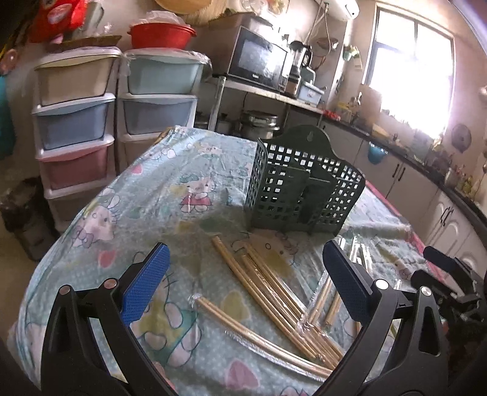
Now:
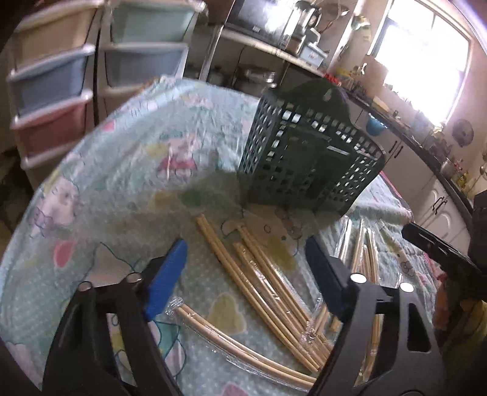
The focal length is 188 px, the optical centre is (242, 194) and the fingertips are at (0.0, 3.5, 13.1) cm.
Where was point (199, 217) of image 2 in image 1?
[214, 238]
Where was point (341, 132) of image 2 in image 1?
[327, 165]
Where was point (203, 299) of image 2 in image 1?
[217, 294]
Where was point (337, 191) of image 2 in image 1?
[326, 214]
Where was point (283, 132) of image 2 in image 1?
[275, 170]
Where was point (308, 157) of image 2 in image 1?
[296, 188]
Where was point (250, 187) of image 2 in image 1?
[252, 215]
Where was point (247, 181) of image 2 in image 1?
[250, 212]
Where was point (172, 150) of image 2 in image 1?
[191, 190]
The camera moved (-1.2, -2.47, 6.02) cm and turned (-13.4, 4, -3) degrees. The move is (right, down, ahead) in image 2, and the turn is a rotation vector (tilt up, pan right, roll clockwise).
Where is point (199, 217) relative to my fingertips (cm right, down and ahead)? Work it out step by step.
Same point in image 1: (214, 238)
Lens distortion: small
Without the rotation = (214, 238) rotated by (13.4, -4, 3) degrees = (200, 192)
Parallax in y = 192 - 217 = -25 px
Pixels from centre = 192 - 194 = -2 px
Depth = (focal length * move down - pixels from centre * move ahead) / parallax = (188 * (-2.47) - (-2) * 6.02) / (-25) = (-464.36 - (-12.04)) / (-25) = -452.32 / (-25) = 18.1 cm
Right of the camera ~ -4.3 cm
Down from the camera ~ 2.3 cm
Offset = (right, down, depth) - fingertips = (-4.3, 2.3, 18.1) - (0.0, 3.5, 13.1) = (-4.3, -1.2, 5.0) cm
Between the fingers? no
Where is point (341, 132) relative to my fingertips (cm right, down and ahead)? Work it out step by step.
Same point in image 1: (327, 165)
Lens distortion: too large to triangulate
Estimated depth ~ 24.0 cm
Right of the camera ~ 14.5 cm
Down from the camera ~ -9.1 cm
Offset = (right, down, depth) - fingertips = (14.5, -9.1, 24.0) - (0.0, 3.5, 13.1) = (14.5, -12.6, 10.9) cm
Between the fingers? no
